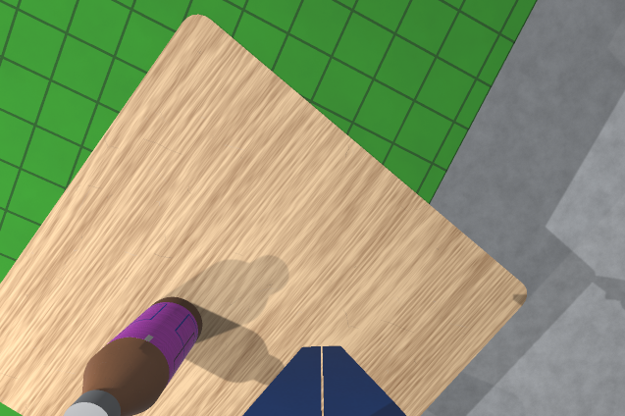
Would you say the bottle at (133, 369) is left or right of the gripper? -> Confirmed: left.
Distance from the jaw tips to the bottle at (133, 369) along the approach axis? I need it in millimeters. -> The bottle at (133, 369) is 125 mm ahead.
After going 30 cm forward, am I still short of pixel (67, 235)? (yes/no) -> no
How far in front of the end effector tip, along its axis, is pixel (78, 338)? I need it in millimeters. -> Pixel (78, 338) is 241 mm ahead.
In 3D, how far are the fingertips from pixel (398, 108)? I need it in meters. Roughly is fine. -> roughly 0.28 m
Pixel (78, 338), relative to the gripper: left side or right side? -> Pretty sure it's left.
